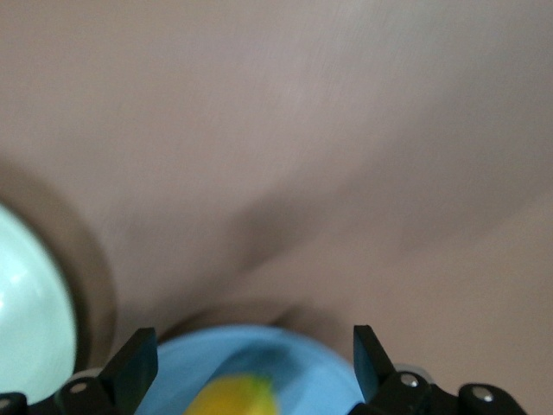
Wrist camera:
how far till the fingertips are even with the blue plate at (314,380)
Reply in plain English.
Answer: The remaining forward travel before the fingers are even with the blue plate at (314,380) is 5.4 centimeters.
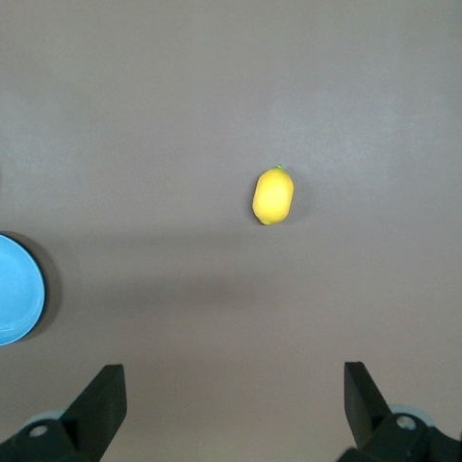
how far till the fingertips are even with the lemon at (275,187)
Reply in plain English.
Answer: The remaining forward travel before the fingers are even with the lemon at (275,187) is 39.9 centimeters.
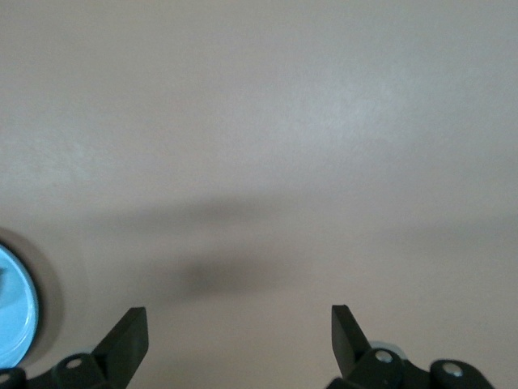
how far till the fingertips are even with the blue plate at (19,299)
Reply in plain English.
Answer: The remaining forward travel before the fingers are even with the blue plate at (19,299) is 21.7 centimeters.
